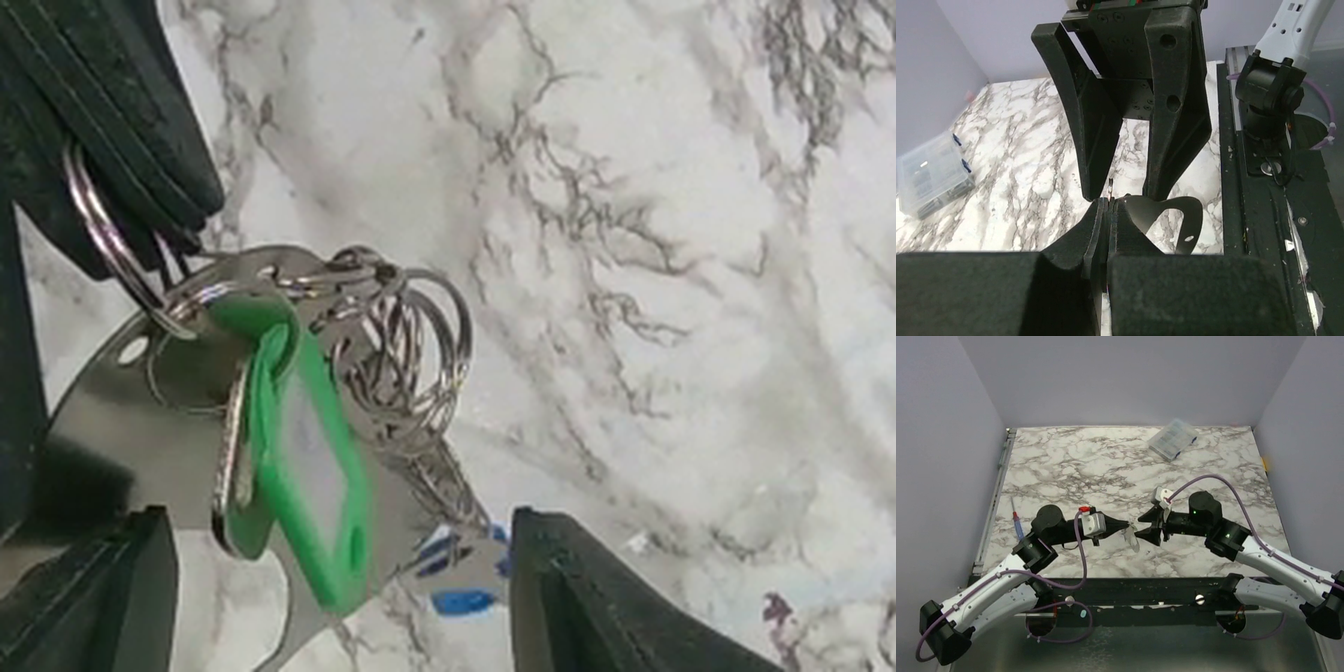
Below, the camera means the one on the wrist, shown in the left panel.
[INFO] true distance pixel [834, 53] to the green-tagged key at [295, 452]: 386 mm.
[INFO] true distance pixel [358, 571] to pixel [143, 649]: 32 mm.
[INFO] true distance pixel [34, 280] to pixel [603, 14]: 241 mm.
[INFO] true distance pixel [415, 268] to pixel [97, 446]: 289 mm.
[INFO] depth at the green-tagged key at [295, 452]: 136 mm.
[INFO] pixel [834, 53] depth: 464 mm.
